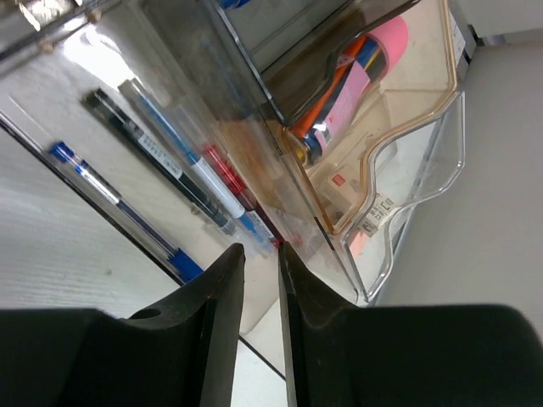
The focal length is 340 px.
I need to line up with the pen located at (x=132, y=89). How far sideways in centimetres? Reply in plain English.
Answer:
6.4 centimetres left, more or less.
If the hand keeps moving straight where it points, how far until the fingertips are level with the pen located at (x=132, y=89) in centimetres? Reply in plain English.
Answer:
Close to 6.9 centimetres.
